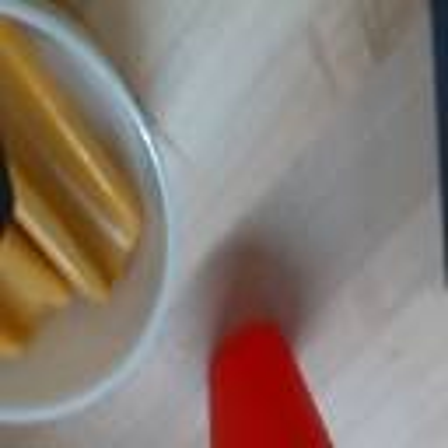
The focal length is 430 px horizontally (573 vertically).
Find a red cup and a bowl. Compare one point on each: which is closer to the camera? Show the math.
Red cup: at (271, 393), depth ≈ 20.8 cm
Bowl: at (148, 211), depth ≈ 18.2 cm
Compare the depths: 18.2 < 20.8
Answer: bowl
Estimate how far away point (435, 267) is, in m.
0.257
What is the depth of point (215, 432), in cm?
21.6
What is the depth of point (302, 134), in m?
0.208
